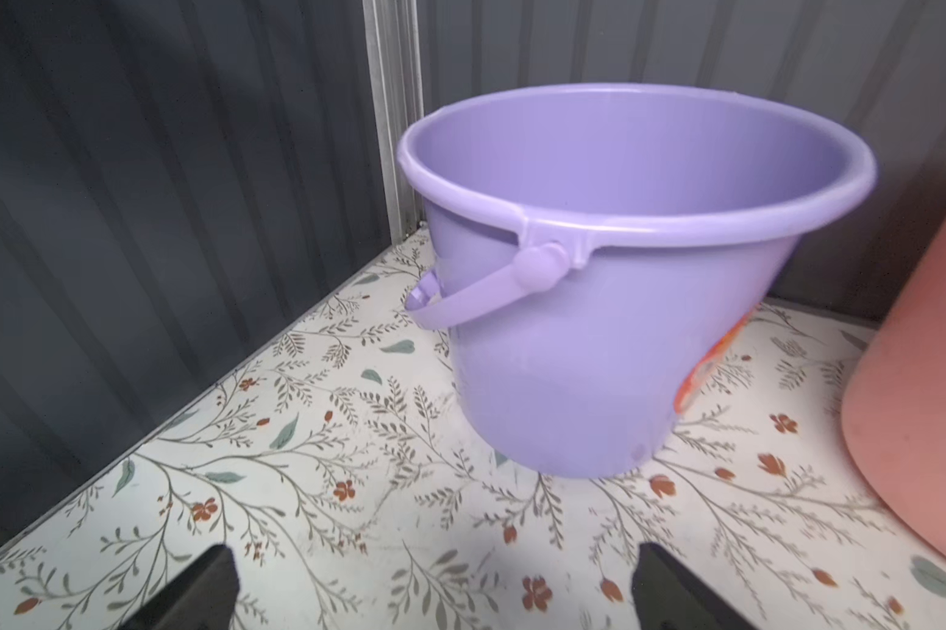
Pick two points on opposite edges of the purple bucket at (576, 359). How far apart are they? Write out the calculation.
Actual size ≈ 19.6 cm
Opposite edges: (449, 105), (726, 333)
Size in the image = sqrt((726 - 449)^2 + (333 - 105)^2) = 359 px
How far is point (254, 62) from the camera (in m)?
0.37
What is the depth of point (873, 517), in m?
0.23
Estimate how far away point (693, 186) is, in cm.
26.3
